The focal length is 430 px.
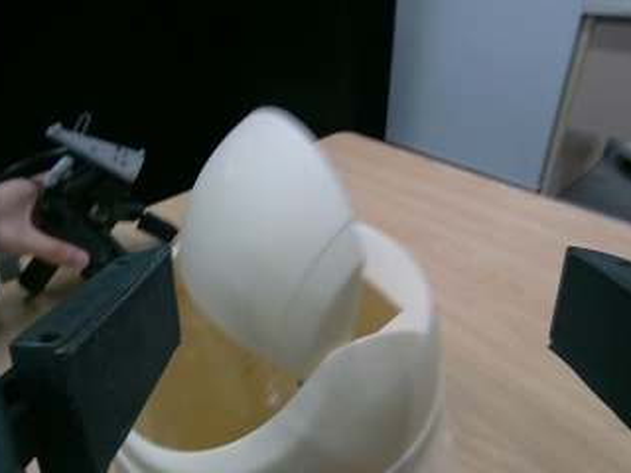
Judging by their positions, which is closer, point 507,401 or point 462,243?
point 507,401

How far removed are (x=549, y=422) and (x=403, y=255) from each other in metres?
0.198

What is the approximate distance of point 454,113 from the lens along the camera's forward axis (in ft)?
5.379

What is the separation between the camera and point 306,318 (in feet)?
0.377

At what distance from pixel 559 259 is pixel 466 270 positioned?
0.319 ft

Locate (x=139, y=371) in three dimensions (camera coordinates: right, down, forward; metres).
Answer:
(-0.031, 0.024, 0.077)

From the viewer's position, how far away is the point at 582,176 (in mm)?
1721

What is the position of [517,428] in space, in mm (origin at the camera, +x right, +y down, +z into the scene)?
(134, 128, 279)

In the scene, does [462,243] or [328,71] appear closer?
[462,243]

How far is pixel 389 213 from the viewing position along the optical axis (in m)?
0.512

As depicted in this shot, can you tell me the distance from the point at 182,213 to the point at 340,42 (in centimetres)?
126.0

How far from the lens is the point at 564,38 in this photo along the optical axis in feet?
4.167

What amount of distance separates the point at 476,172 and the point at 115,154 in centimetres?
155.3

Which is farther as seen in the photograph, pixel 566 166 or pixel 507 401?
pixel 566 166

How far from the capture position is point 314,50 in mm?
1622

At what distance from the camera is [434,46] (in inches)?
62.09

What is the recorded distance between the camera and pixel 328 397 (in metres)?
0.125
